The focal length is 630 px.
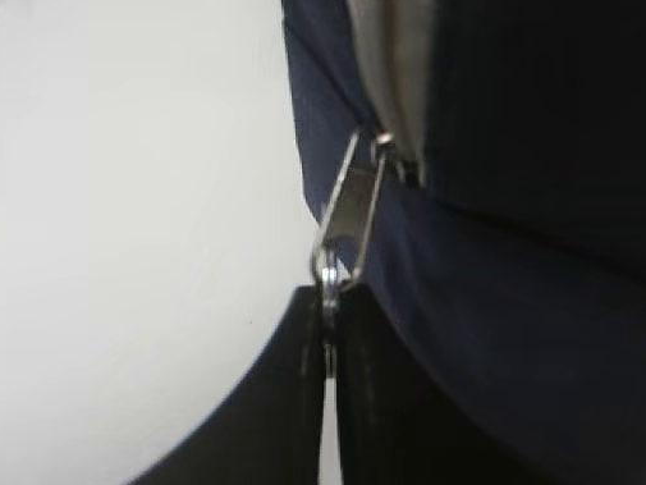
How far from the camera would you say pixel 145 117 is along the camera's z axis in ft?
0.902

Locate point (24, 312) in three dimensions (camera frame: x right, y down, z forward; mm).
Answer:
(-101, 24, 220)

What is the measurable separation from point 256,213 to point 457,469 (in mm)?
174

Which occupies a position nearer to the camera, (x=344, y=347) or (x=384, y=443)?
(x=384, y=443)

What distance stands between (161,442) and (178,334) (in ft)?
0.112

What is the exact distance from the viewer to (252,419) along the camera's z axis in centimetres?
7.7

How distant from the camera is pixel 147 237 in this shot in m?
0.233

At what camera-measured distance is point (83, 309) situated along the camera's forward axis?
21.7 cm

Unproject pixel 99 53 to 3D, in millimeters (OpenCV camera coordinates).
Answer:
(-111, -94, 309)

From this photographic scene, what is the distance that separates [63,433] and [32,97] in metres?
0.171

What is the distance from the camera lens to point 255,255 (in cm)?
22.1

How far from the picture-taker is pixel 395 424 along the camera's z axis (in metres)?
0.076

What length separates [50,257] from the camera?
9.19 inches

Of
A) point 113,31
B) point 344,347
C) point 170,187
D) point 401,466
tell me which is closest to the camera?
point 401,466

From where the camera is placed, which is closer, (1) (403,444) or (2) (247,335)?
(1) (403,444)

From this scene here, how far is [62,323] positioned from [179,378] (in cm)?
4.9

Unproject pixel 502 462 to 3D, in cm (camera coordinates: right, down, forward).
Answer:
(1.9, 2.3, 6.8)

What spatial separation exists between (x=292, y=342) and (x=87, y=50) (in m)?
0.268

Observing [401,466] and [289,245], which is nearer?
[401,466]

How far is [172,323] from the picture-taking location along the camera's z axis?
8.23 inches

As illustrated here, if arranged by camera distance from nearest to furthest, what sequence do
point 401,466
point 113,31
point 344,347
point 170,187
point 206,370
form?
point 401,466, point 344,347, point 206,370, point 170,187, point 113,31

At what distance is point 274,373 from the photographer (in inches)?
3.47

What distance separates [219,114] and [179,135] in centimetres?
1.9
